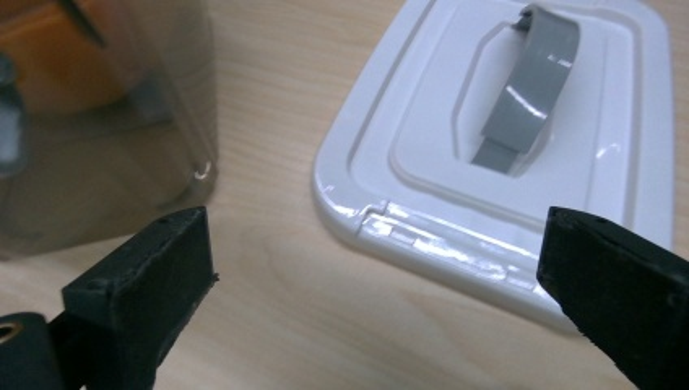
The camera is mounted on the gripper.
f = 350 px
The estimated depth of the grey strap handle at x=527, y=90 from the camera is seventeen centimetres.
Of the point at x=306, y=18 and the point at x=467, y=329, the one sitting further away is the point at x=306, y=18.
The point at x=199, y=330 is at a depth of sixteen centimetres.
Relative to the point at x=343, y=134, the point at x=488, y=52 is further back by four centimetres.
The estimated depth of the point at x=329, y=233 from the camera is eighteen centimetres.
